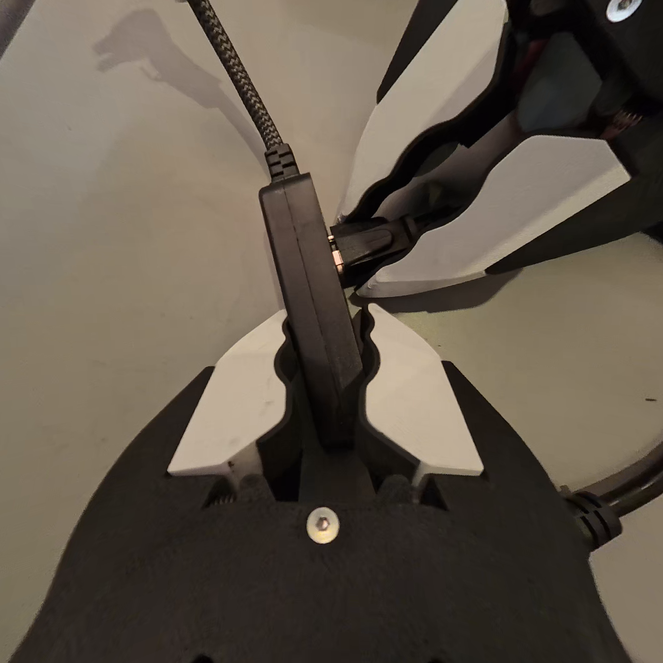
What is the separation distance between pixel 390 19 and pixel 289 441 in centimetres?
23.9

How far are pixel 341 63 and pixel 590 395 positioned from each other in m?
0.227

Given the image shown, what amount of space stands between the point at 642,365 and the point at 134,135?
30.2 cm

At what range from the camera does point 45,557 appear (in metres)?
0.140

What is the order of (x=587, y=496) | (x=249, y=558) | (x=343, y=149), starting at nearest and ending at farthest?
1. (x=249, y=558)
2. (x=587, y=496)
3. (x=343, y=149)

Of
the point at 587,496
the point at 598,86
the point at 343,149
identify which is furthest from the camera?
the point at 343,149

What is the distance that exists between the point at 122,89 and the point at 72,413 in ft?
0.634

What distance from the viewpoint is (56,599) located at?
45mm

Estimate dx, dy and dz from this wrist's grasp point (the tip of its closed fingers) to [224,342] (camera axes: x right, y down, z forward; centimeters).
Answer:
(-5.7, 1.5, 0.4)

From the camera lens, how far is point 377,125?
0.104m

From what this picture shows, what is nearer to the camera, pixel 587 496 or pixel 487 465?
pixel 487 465

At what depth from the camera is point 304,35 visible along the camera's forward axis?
168mm

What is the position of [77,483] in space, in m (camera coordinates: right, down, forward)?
(-0.131, 0.079, 0.144)

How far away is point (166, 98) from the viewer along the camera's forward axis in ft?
0.551

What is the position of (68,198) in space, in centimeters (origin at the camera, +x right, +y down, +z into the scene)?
(-15.4, -7.8, 16.3)

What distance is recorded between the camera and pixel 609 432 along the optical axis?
0.133 metres

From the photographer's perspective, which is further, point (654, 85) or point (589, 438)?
point (589, 438)

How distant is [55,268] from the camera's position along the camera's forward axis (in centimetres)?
15.9

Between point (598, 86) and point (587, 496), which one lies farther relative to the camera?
point (587, 496)

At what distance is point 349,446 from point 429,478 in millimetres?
51

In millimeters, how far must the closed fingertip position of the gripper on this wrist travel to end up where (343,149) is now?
97

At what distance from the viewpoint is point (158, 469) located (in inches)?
2.47

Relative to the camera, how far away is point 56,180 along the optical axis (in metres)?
0.165

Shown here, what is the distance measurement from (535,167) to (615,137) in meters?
0.017

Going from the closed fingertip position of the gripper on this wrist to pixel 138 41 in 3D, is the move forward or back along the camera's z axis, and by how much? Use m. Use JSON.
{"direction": "forward", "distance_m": 0.030}

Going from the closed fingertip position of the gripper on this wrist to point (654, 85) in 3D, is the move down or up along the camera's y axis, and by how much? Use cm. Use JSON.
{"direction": "up", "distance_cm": 4.8}

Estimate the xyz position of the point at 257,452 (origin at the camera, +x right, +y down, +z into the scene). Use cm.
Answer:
(-1.8, 2.9, 6.7)
